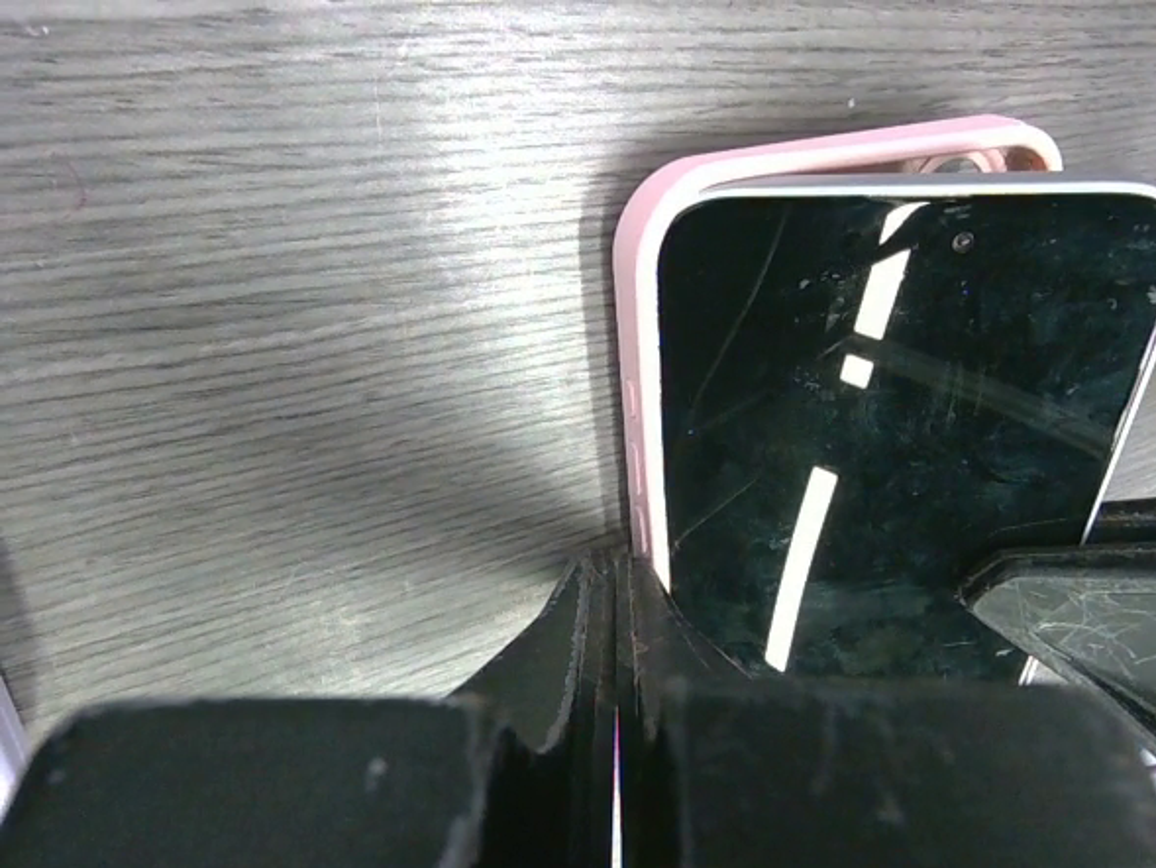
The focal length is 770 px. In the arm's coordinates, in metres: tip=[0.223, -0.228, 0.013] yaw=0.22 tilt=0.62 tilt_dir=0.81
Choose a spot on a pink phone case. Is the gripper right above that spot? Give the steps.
Pink phone case: at (996, 142)
Spot straight below the gripper: (602, 558)
Error right in the image ≈ 0.068 m
Error up in the image ≈ 0.074 m
Image right, in the arm's axes = (cos(yaw), sin(yaw)) = (cos(0.22), sin(0.22)) = (0.976, 0.218)
Image up, in the arm's axes = (-sin(yaw), cos(yaw)) = (-0.218, 0.976)
Move = error right × image right + error up × image up = 0.068 × (0.976, 0.218) + 0.074 × (-0.218, 0.976) = (0.050, 0.087) m
Goal = tip + move = (0.223, -0.228) + (0.050, 0.087) = (0.273, -0.141) m
Length of the move = √(0.050² + 0.087²) = 0.100 m
Lined up (within 0.02 m)? 0.100 ≥ 0.02, so no
